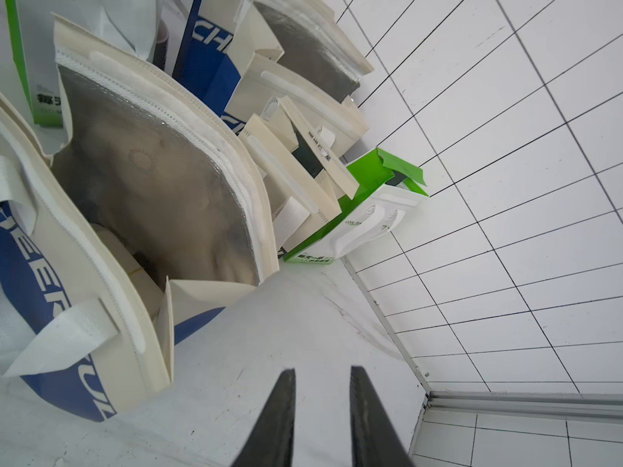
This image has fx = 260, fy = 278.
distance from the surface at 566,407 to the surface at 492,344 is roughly 14.9 centimeters
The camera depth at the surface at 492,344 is 53.8 centimeters.
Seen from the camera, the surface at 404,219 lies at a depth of 54.8 centimeters.
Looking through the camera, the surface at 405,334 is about 66.3 centimeters away.
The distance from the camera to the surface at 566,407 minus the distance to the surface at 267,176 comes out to 20.8 centimeters.
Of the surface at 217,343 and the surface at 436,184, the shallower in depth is the surface at 217,343.
